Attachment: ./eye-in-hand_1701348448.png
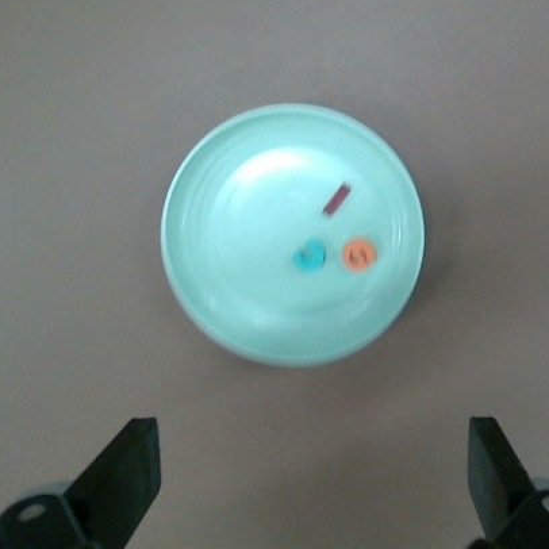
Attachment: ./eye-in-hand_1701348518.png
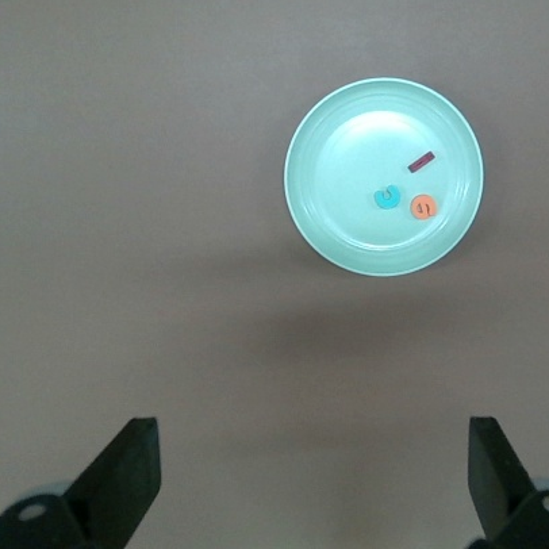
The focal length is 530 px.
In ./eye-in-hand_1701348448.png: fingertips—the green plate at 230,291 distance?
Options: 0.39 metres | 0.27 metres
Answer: 0.27 metres
